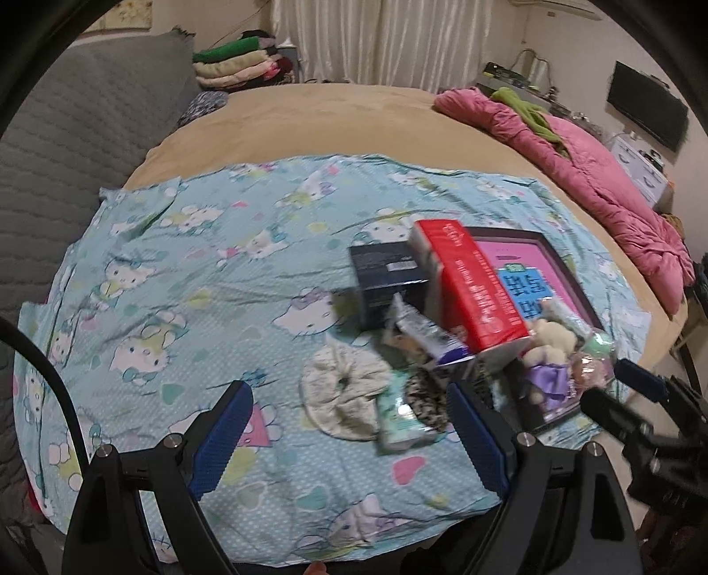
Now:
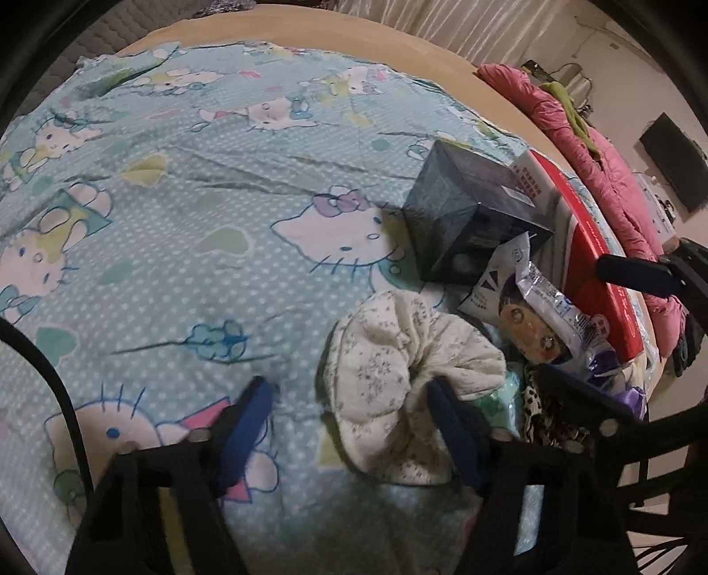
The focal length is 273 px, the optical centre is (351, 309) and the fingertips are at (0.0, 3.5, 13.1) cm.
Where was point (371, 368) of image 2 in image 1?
[316, 380]
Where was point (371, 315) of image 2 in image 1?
[316, 357]
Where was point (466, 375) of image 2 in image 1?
[369, 381]
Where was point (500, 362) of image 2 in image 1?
[387, 373]
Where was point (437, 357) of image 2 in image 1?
[355, 371]
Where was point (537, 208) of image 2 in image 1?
[418, 266]
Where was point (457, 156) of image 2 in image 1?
[359, 257]
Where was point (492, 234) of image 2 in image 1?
[382, 298]
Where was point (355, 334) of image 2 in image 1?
[311, 367]
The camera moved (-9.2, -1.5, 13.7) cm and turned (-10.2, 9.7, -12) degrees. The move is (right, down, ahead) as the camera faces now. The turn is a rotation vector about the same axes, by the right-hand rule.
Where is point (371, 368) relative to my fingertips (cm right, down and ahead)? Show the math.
Match in image 1: (316, 380)
Lens distortion: small
Corrected for the turn = (316, 380) rotated by (10.2, -9.7, 12) degrees = (260, 318)
Shift in x = 260 - 371 = -111 px
Pixels from centre = 260 - 351 = -91 px
Depth = (focal length · move right - pixels from centre · move ahead) / shift = (273 · (-9.2) - (-91) · 13.7) / (-111) = (-2511.6 - (-1246.7)) / (-111) = -1264.9 / (-111) = 11.4 cm
Right of the camera = (x - centre x) · depth / focal length = (371 - 351) · 11.4 / 273 = 0.8 cm
Down from the camera = (y - centre y) · depth / focal length = (368 - 309) · 11.4 / 273 = 2.5 cm
Offset = (right, down, depth) - fingertips = (0.8, 2.5, 11.4) - (0.0, 3.5, 13.1) = (0.8, -1.0, -1.7) cm
Between the fingers? maybe
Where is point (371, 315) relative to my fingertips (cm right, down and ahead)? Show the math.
Match in image 1: (316, 357)
Lens distortion: small
Corrected for the turn = (316, 357) rotated by (10.2, -9.7, 12) degrees = (264, 296)
Shift in x = 264 - 371 = -107 px
Pixels from centre = 264 - 351 = -87 px
Depth = (focal length · move right - pixels from centre · move ahead) / shift = (273 · (-9.2) - (-87) · 13.7) / (-107) = (-2511.6 - (-1191.9)) / (-107) = -1319.7 / (-107) = 12.3 cm
Right of the camera = (x - centre x) · depth / focal length = (371 - 351) · 12.3 / 273 = 0.9 cm
Down from the camera = (y - centre y) · depth / focal length = (315 - 309) · 12.3 / 273 = 0.3 cm
Offset = (right, down, depth) - fingertips = (0.9, 0.3, 12.3) - (0.0, 3.5, 13.1) = (0.9, -3.2, -0.8) cm
Between the fingers? no
